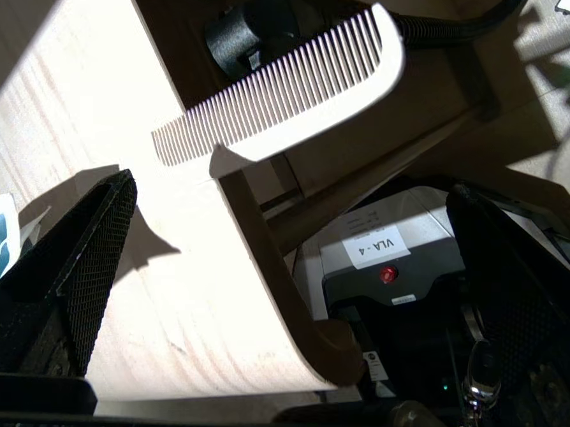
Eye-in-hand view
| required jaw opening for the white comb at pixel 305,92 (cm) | 2.8 |
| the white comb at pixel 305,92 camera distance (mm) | 127 |
